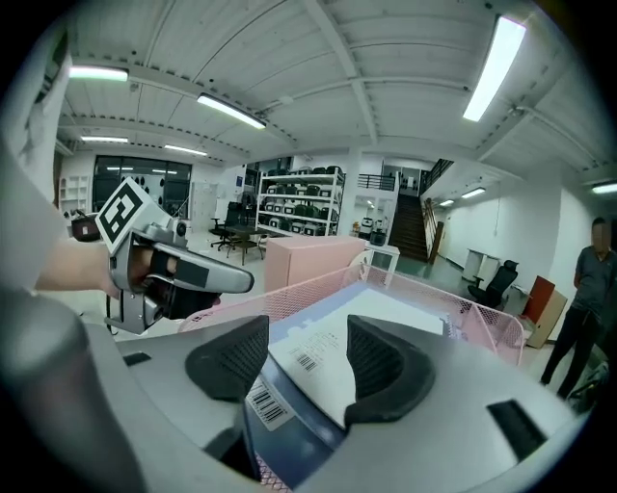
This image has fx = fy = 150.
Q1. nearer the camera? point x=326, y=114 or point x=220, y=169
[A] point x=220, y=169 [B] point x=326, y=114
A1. [B]

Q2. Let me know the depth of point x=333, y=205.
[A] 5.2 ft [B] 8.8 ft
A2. [B]

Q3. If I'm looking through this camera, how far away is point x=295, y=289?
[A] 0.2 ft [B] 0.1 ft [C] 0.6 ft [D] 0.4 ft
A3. [C]

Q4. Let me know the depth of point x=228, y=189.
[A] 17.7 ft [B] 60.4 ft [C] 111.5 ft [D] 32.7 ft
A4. [A]

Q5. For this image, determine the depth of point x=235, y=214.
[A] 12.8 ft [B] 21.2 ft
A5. [A]

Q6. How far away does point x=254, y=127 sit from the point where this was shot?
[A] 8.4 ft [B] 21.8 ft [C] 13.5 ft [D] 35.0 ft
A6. [A]

